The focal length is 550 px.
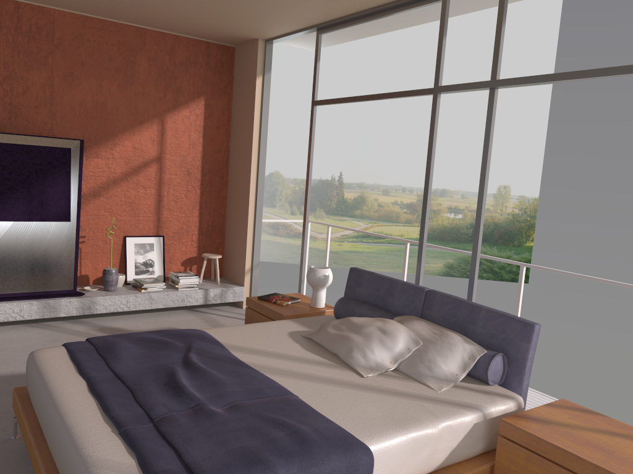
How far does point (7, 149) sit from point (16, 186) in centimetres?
35

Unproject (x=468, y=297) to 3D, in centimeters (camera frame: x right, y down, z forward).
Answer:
(112, 45, 403)

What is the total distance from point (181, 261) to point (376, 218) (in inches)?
674

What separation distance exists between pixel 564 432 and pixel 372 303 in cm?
179

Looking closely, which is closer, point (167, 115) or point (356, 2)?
point (356, 2)

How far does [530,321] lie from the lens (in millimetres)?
3155

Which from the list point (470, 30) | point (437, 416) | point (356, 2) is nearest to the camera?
point (437, 416)

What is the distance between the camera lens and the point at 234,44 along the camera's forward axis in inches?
261

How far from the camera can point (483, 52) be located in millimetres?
22178

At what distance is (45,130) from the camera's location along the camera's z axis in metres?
5.63

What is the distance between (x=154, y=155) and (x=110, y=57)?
3.73 ft

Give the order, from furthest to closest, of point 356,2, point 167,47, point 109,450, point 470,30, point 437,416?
point 470,30
point 167,47
point 356,2
point 437,416
point 109,450

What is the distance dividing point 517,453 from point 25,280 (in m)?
4.65

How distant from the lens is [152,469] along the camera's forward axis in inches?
78.3

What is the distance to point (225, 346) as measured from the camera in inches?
136

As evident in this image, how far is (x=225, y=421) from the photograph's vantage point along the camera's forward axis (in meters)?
2.37

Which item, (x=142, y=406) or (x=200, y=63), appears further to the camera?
(x=200, y=63)

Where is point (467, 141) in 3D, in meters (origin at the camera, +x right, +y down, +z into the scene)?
(6.24, -3.94, 22.62)

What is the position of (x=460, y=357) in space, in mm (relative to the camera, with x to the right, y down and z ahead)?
(834, 695, 3167)

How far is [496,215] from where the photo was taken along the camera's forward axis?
22880 millimetres

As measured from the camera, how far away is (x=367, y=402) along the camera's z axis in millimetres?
2761

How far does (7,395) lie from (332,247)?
19932mm

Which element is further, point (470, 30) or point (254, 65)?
point (470, 30)
